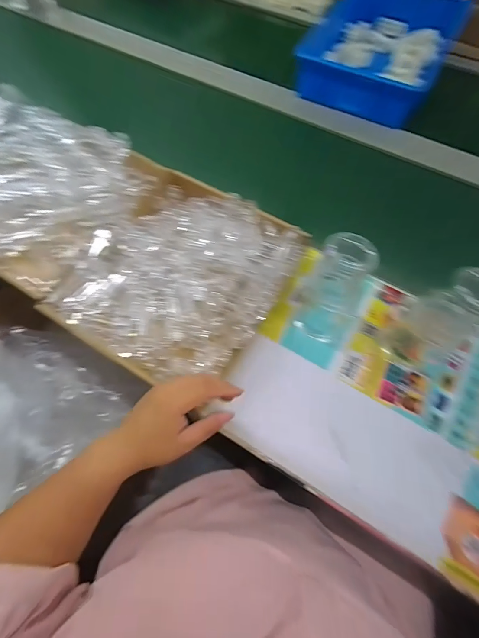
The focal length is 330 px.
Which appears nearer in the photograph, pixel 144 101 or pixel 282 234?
pixel 282 234

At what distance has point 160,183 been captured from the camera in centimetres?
57.5

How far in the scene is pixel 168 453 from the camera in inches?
12.74

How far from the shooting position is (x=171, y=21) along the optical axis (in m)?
1.259

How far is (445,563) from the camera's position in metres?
0.387

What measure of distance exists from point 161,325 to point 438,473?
412mm

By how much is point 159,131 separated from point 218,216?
56.7cm

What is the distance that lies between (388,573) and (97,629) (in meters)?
0.437

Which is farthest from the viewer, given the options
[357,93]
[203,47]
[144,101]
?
[203,47]

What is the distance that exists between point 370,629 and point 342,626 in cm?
2.7

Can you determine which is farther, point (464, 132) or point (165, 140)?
point (464, 132)

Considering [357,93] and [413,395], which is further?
[357,93]

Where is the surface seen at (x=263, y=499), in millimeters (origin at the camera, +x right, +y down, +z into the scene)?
(35, 267, 496)

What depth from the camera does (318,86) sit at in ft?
2.658

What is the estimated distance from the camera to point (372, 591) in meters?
0.465

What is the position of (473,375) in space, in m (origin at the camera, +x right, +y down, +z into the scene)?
(0.337, 0.082, 0.483)

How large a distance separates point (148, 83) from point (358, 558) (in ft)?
3.636

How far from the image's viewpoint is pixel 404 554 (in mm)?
400

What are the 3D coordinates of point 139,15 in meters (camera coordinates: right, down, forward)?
(-0.383, -1.164, 1.281)

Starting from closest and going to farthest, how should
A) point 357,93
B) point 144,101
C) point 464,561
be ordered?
point 464,561 < point 357,93 < point 144,101

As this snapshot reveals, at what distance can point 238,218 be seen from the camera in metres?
0.522

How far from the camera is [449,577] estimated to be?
15.10 inches

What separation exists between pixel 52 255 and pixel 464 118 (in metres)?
1.358
